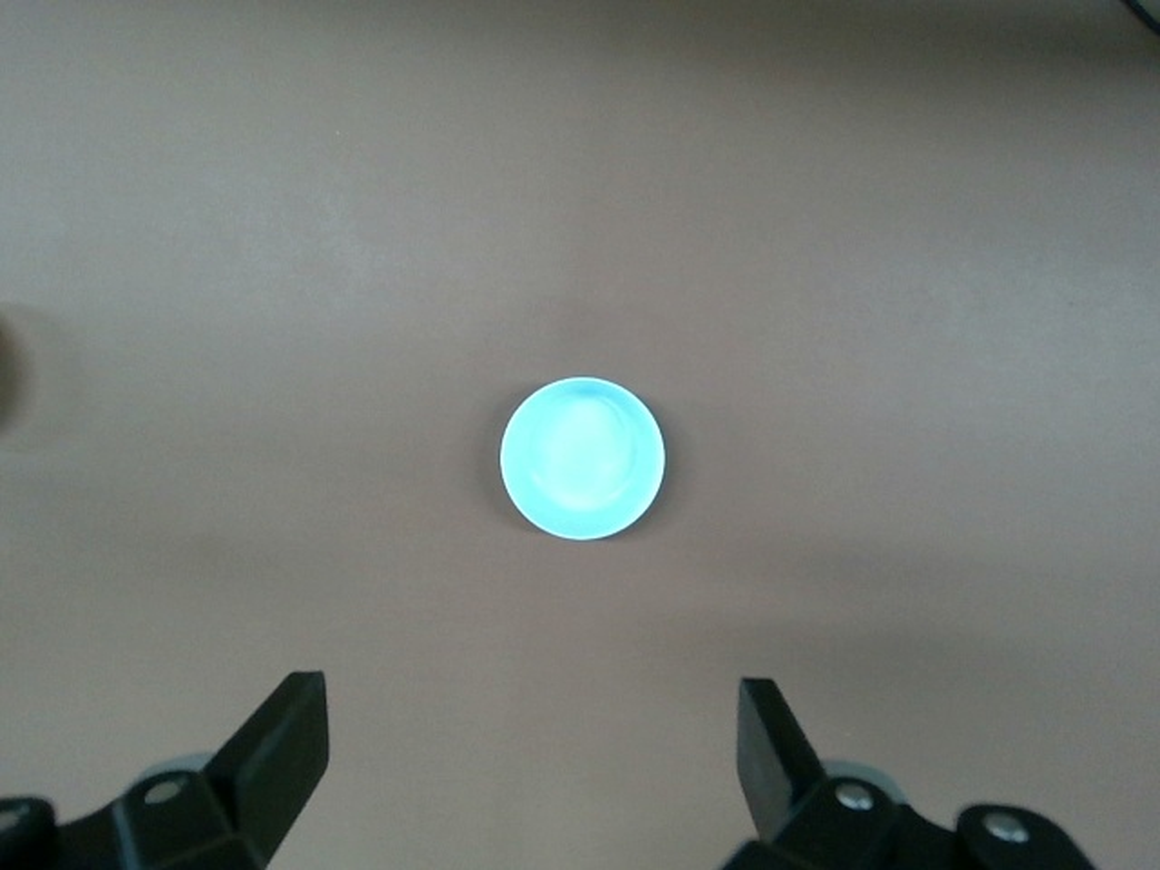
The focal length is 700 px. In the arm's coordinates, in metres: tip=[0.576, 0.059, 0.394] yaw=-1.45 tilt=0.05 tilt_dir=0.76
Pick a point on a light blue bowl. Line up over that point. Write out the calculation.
Light blue bowl: pixel (582, 452)
Going straight down, the gripper lands at: (581, 476)
Error right in the picture ~ 0.001 m
Error up in the picture ~ 0.019 m
Picture right, in the arm's axes = (cos(yaw), sin(yaw)) = (cos(-1.45), sin(-1.45)) = (0.121, -0.993)
Picture up, in the arm's axes = (-sin(yaw), cos(yaw)) = (0.993, 0.121)
Move = error right * picture right + error up * picture up = 0.001 * (0.121, -0.993) + 0.019 * (0.993, 0.121) = (0.019, 0.001) m
Goal = tip + move = (0.576, 0.059) + (0.019, 0.001) = (0.595, 0.060) m
Distance to move = sqrt(0.019**2 + 0.001**2) = 0.019 m
Already lined up (within 0.02 m)? 0.019 < 0.02, so yes
